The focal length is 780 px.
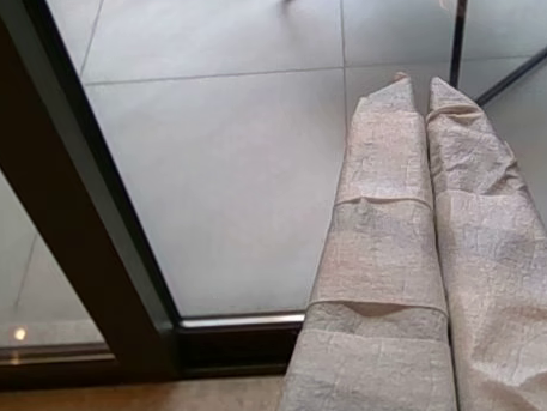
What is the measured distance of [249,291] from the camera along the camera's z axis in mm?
1269

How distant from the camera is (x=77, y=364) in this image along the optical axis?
126.8 cm

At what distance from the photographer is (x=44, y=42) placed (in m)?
0.810

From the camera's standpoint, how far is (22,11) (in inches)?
30.16

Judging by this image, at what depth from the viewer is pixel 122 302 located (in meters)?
1.112

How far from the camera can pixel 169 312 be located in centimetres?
122.7

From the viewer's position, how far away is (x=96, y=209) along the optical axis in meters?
0.953

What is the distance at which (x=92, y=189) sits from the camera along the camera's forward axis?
3.093 ft

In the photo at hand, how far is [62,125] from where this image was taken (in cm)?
86.4
